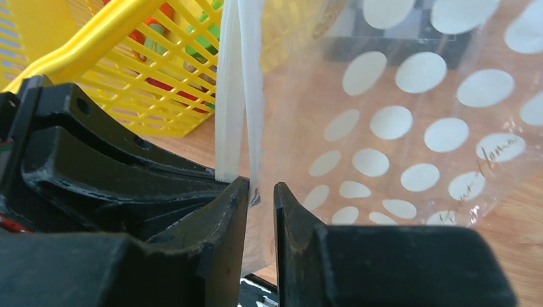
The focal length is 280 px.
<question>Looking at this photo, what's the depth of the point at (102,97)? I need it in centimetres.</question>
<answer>24.5 centimetres</answer>
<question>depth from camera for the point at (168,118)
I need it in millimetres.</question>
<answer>342 millimetres</answer>
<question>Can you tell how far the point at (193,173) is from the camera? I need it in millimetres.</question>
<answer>160 millimetres</answer>
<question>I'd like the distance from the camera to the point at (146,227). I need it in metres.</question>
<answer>0.152 metres</answer>
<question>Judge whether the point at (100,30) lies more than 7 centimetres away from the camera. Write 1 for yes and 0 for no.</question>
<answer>1</answer>
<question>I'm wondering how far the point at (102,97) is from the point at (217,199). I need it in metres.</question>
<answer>0.194 metres</answer>
